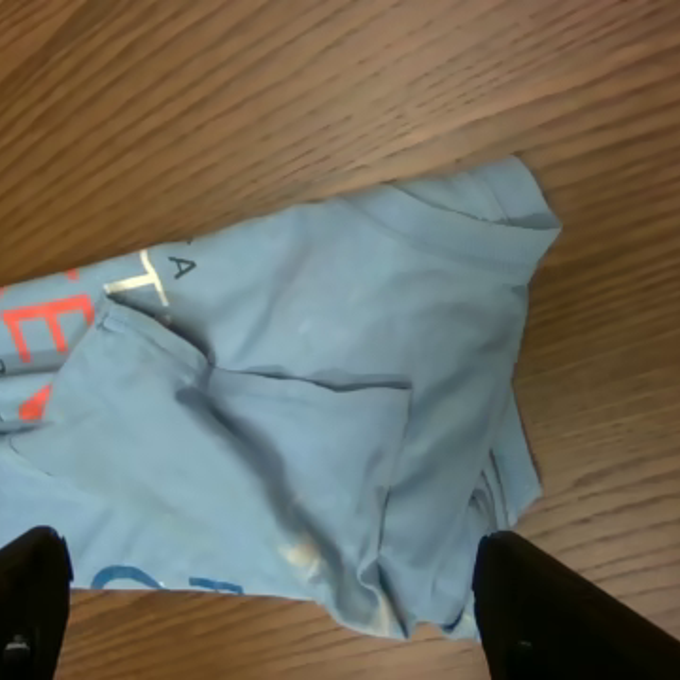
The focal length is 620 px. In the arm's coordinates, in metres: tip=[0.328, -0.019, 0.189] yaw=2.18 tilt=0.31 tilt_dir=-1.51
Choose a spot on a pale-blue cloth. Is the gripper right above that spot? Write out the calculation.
Pale-blue cloth: at (223, 403)
Where the gripper would land: (385, 312)
Offset right in the image ≈ -0.075 m
Offset up in the image ≈ -0.051 m
Image right, in the arm's axes = (cos(yaw), sin(yaw)) = (cos(2.18), sin(2.18)) = (-0.572, 0.820)
Image up, in the arm's axes = (-sin(yaw), cos(yaw)) = (-0.820, -0.572)
Move = offset right × image right + offset up × image up = -0.075 × (-0.572, 0.820) + (-0.051) × (-0.820, -0.572) = (0.085, -0.032) m
Target = tip + move = (0.328, -0.019) + (0.085, -0.032) = (0.413, -0.051) m
Length of the move = √(0.085² + (-0.032)²) = 0.091 m
Lined up (within 0.02 m)? 0.091 ≥ 0.02, so no
